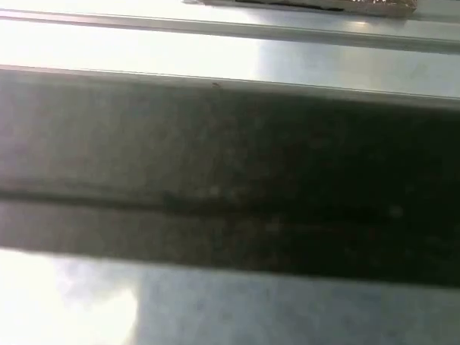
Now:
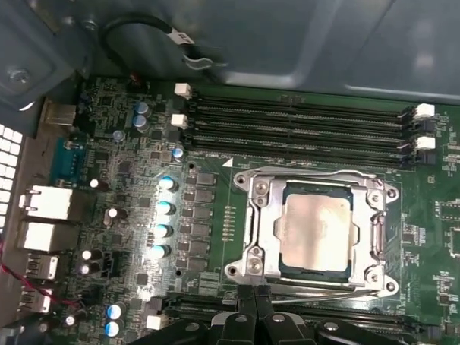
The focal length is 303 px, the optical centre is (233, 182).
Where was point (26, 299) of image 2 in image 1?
out of view
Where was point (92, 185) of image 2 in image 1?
out of view
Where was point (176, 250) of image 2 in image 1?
out of view
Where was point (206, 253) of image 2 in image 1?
out of view
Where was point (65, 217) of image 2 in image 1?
out of view
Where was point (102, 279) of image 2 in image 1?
out of view
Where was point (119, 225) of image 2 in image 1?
out of view
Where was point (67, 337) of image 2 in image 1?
out of view
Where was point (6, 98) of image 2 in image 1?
out of view
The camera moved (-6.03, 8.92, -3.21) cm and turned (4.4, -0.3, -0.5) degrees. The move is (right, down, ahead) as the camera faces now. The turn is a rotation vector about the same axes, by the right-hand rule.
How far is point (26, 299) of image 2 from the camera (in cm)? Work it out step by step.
Same point in image 1: out of view, so can't triangulate
Depth by eye ≈ 16.4 cm
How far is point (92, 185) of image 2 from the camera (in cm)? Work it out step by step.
Same point in image 1: out of view, so can't triangulate
Depth by eye ≈ 17.9 cm
